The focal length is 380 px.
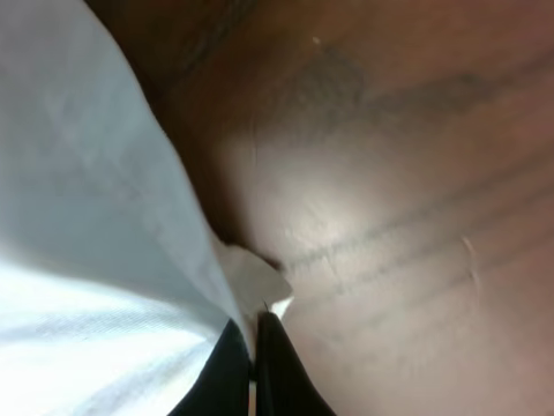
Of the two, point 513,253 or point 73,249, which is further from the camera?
point 513,253

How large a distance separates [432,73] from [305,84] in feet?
0.093

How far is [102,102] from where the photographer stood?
0.077 m

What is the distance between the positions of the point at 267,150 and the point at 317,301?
0.166 ft

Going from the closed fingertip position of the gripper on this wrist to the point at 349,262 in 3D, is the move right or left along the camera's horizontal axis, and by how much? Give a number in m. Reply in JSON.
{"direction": "right", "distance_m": 0.026}

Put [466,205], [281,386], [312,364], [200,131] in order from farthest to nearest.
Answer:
1. [312,364]
2. [466,205]
3. [200,131]
4. [281,386]

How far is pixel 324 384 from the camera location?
13.4 cm

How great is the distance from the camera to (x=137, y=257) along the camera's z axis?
0.094 m

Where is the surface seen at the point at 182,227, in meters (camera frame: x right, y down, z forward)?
(-0.023, 0.005, 0.092)

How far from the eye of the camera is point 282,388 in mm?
60

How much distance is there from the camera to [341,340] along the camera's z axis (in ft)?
0.405

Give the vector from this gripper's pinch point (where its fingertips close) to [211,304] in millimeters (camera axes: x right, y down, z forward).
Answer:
(-12, -8, 8)

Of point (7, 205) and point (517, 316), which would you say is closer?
point (7, 205)

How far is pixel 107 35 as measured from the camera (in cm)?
7.1

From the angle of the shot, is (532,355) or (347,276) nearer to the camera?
(347,276)

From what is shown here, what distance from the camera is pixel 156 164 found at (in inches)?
3.32

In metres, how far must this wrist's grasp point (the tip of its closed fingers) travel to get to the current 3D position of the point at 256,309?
0.013

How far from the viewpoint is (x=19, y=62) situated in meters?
0.071

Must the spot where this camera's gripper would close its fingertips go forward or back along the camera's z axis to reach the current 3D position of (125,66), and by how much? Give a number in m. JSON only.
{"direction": "back", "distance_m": 0.021}

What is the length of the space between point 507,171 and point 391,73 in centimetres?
4.3

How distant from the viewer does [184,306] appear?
0.102 metres

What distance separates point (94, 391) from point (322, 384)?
0.078 metres

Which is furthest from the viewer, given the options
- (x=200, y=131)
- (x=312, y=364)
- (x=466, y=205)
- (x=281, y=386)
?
(x=312, y=364)

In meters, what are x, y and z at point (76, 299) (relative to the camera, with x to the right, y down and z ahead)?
(-0.055, 0.025, 0.099)

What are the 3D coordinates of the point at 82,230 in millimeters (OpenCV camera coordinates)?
(-48, 6, 89)

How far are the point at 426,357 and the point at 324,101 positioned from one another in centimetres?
10.0

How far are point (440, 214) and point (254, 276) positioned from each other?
0.174 feet
